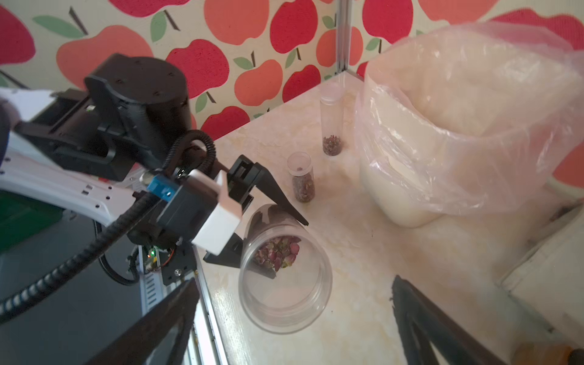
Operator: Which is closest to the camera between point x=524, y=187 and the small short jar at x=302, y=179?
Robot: point x=524, y=187
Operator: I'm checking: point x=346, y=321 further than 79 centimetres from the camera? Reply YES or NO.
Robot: NO
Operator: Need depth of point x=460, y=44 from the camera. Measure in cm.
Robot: about 32.5 centimetres
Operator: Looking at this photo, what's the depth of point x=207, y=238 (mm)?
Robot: about 140 millimetres
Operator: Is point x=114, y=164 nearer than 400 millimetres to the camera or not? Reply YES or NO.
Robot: YES
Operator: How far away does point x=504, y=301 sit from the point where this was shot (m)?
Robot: about 0.342 metres
